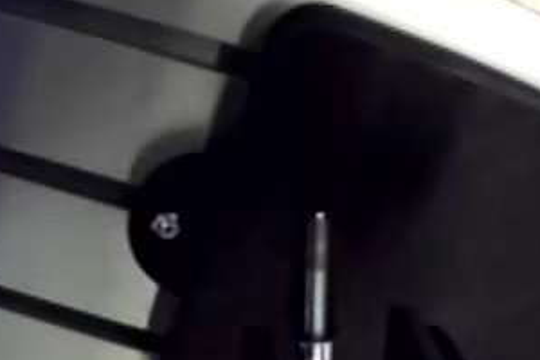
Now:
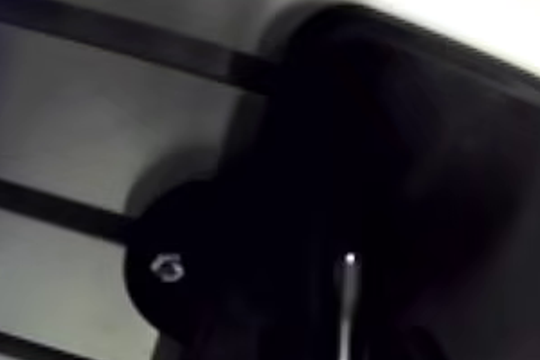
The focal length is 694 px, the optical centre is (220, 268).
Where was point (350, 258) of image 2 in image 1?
[320, 215]
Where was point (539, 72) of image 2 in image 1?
[479, 59]
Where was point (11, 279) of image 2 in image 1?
[28, 242]
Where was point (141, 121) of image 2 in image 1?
[143, 102]
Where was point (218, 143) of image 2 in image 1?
[207, 121]
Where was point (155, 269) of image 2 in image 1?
[154, 227]
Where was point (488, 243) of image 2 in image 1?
[441, 206]
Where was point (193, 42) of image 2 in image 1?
[187, 36]
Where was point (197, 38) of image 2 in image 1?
[191, 32]
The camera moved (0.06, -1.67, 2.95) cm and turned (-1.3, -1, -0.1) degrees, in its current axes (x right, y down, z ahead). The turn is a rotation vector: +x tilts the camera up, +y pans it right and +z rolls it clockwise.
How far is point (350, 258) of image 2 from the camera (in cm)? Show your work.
Match in image 1: (320, 215)
Lens distortion: small
With the camera's turn undone = (320, 215) rotated by (1.3, 1, 0.1) degrees = (333, 199)
Disparity in y = 199 − 258 = -59 px
Pixels from centre = 199 − 268 = -69 px
Depth = (focal length × move down − pixels from centre × move ahead) / disparity = (694 × (-1.67) − (-69) × 2.95) / (-59) = (-1158.98 − (-203.55)) / (-59) = -955.43 / (-59) = 16.2 cm
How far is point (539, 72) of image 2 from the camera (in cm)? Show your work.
Match in image 1: (479, 59)
Lens distortion: too large to triangulate
Depth by eye ≈ 15.0 cm
